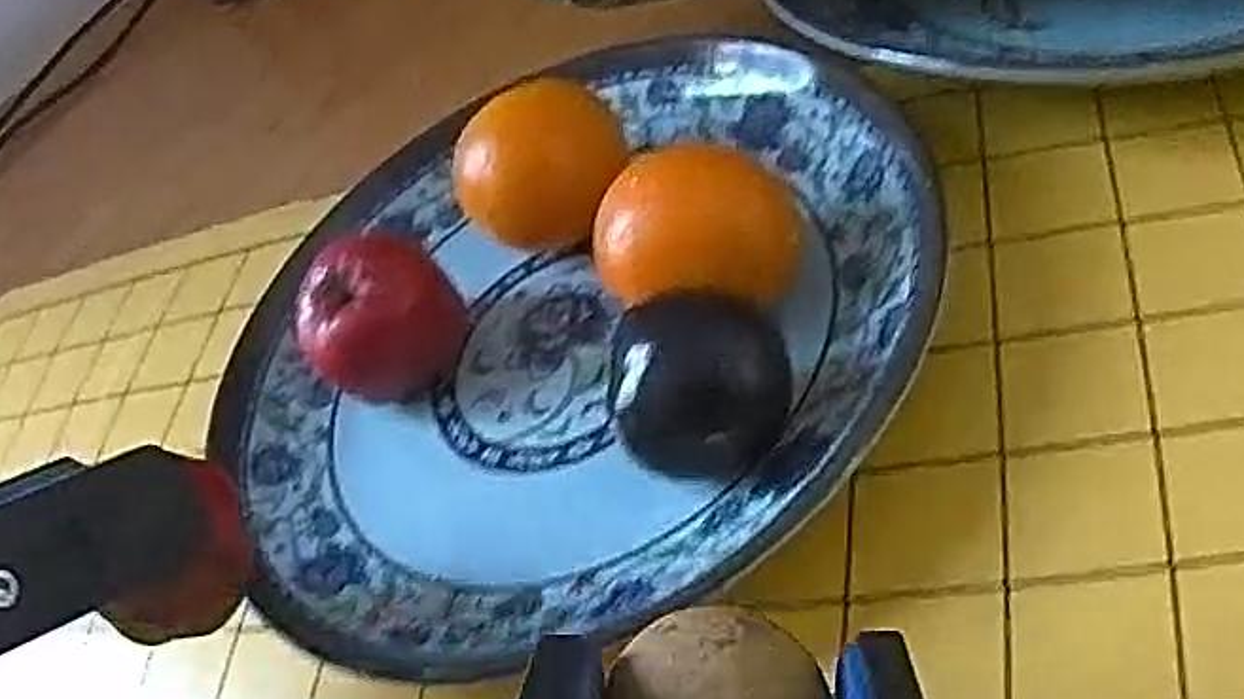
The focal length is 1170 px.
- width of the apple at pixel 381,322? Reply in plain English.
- The apple at pixel 381,322 measures 0.033 m across.
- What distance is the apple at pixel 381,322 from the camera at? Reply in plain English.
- The picture puts the apple at pixel 381,322 at a depth of 0.205 m.
